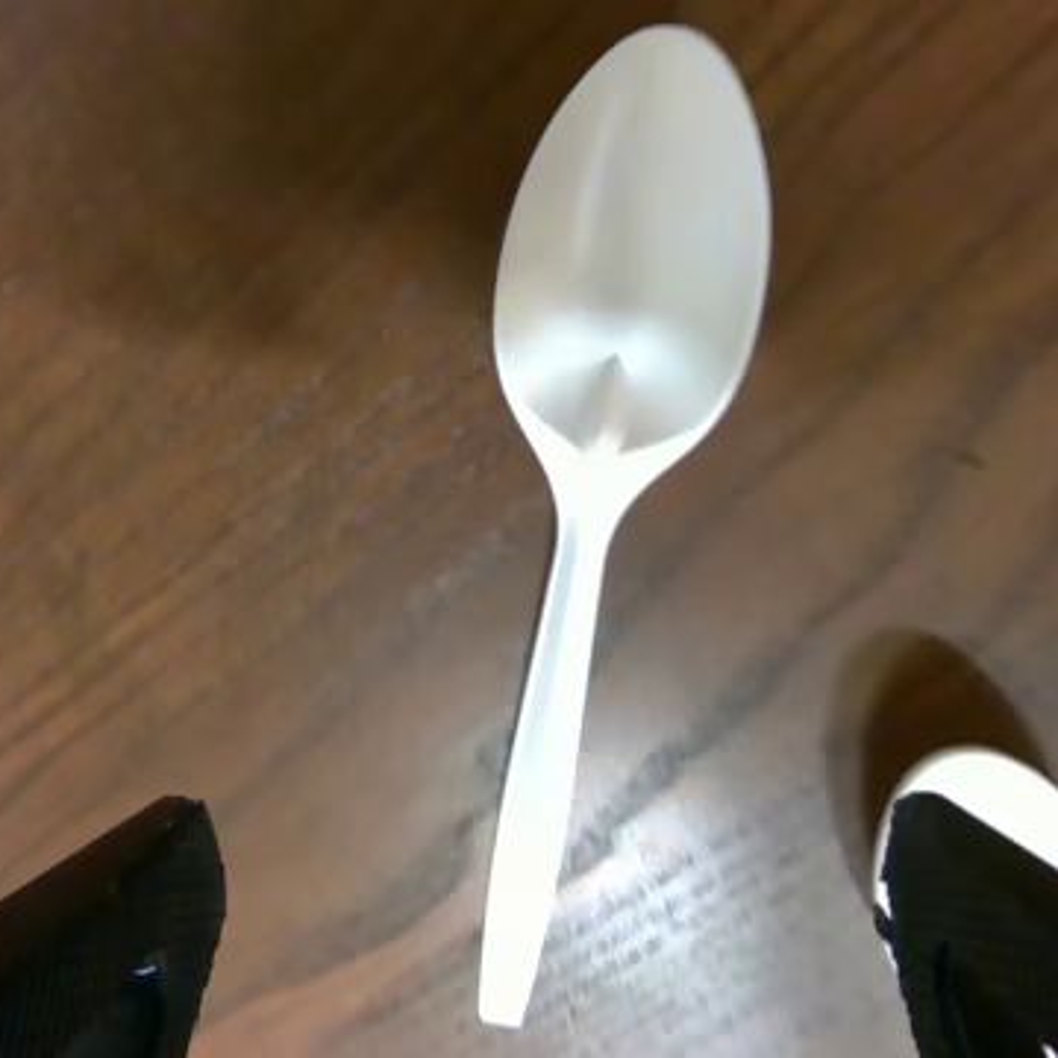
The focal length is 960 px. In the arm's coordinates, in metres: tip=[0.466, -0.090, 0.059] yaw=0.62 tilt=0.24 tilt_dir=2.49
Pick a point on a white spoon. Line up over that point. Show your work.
White spoon: at (639, 236)
Where the gripper would land: (565, 654)
Offset right in the picture ≈ 0.010 m
Offset up in the picture ≈ 0.066 m
Picture right, in the arm's axes = (cos(yaw), sin(yaw)) = (cos(0.62), sin(0.62)) = (0.814, 0.581)
Picture up, in the arm's axes = (-sin(yaw), cos(yaw)) = (-0.581, 0.814)
Move = offset right × picture right + offset up × picture up = 0.010 × (0.814, 0.581) + 0.066 × (-0.581, 0.814) = (-0.030, 0.060) m
Goal = tip + move = (0.466, -0.090) + (-0.030, 0.060) = (0.436, -0.030) m
Distance to move = √((-0.030)² + 0.060²) = 0.067 m
Lined up to begin with (within 0.02 m)? 0.067 ≥ 0.02, so no
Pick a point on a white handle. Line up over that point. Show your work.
White handle: at (539, 777)
Where the gripper would land: (565, 654)
Offset right in the picture ≈ -0.004 m
Offset up in the picture ≈ -0.023 m
Picture right, in the arm's axes = (cos(yaw), sin(yaw)) = (cos(0.62), sin(0.62)) = (0.814, 0.581)
Picture up, in the arm's axes = (-sin(yaw), cos(yaw)) = (-0.581, 0.814)
Move = offset right × picture right + offset up × picture up = -0.004 × (0.814, 0.581) + (-0.023) × (-0.581, 0.814) = (0.010, -0.021) m
Goal = tip + move = (0.466, -0.090) + (0.010, -0.021) = (0.476, -0.111) m
Distance to move = √(0.010² + (-0.021)²) = 0.023 m
Lined up to begin with (within 0.02 m)? 0.023 ≥ 0.02, so no
